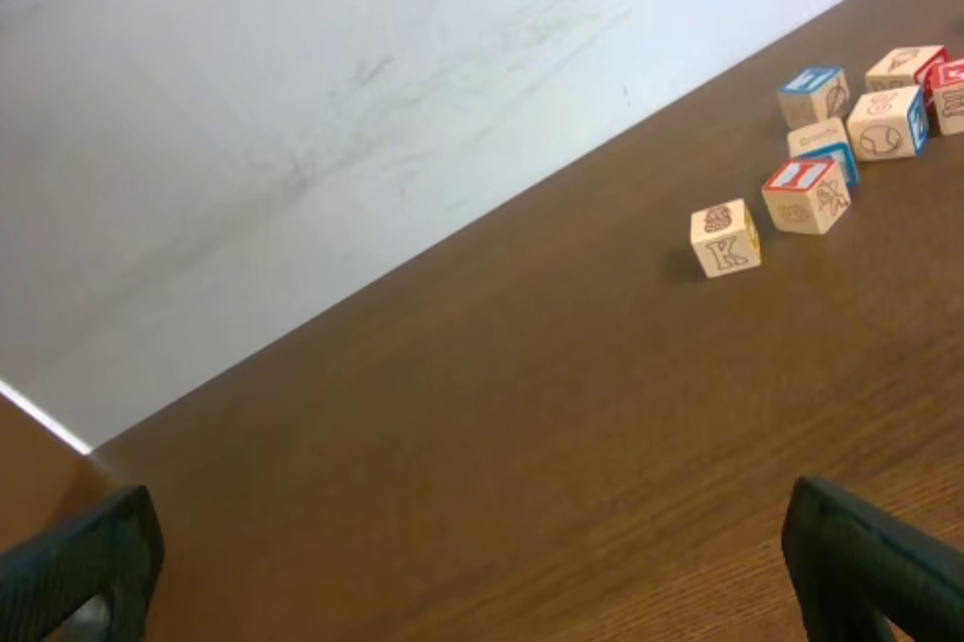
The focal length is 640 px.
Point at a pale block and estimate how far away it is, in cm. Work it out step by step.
Pixel: (721, 230)
Edge pixels: (715, 207), (734, 271)
Size in the image = √((734 - 715)² + (271 - 207)²) = 67 px
Actual size ≈ 3.8 cm
Depth = focal length × actual size / size in the image = 640 × 3.8 / 67 = 36.3 cm
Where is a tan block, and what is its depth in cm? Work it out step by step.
Pixel: (888, 124)
Edge pixels: (881, 91), (892, 158)
Size in the image = √((892 - 881)² + (158 - 91)²) = 68 px
Actual size ≈ 4.0 cm
Depth = focal length × actual size / size in the image = 640 × 4.0 / 68 = 37.6 cm
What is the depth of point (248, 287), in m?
0.643
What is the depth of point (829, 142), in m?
0.361
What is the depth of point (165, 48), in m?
0.531
